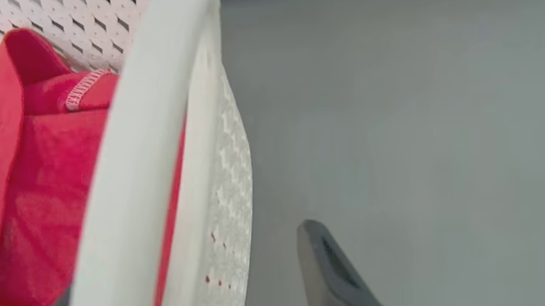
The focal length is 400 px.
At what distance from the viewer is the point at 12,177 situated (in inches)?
5.67

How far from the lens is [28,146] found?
14.8 cm

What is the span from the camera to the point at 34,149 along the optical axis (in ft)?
0.486

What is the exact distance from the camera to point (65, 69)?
172 millimetres

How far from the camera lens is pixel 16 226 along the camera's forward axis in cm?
13.9

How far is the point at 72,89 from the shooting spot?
16.0 cm

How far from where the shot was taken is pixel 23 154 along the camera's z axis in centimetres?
14.7
